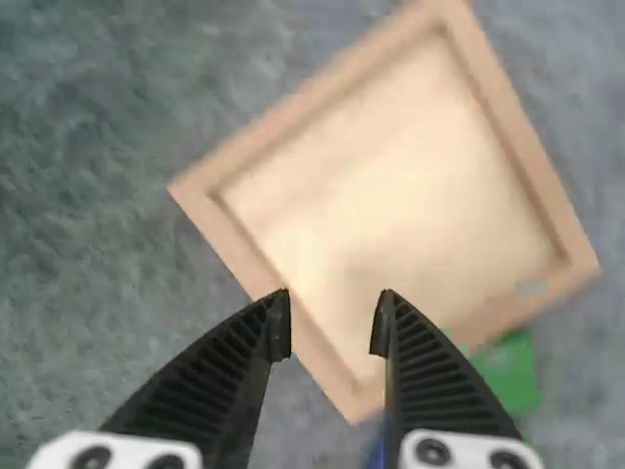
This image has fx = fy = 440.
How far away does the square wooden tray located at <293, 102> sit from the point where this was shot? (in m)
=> Maybe 0.170 m.
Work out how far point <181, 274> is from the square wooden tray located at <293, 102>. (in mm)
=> I get 83 mm.
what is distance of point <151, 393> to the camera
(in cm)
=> Maybe 8.7 cm.
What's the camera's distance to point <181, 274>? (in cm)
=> Close to 18.3 cm.
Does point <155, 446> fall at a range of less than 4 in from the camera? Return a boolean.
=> true
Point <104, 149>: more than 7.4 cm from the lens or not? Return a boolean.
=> true
